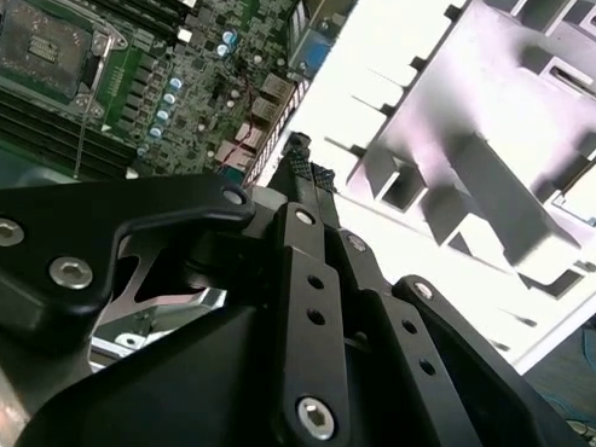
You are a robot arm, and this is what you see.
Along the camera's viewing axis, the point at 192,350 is 7.3 cm out.
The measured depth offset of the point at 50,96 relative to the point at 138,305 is 23.3 cm.
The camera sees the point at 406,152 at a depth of 38.7 cm.
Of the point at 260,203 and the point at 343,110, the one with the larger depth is the point at 343,110.
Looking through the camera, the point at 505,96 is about 36.3 cm away.
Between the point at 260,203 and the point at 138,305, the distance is 4.3 cm.
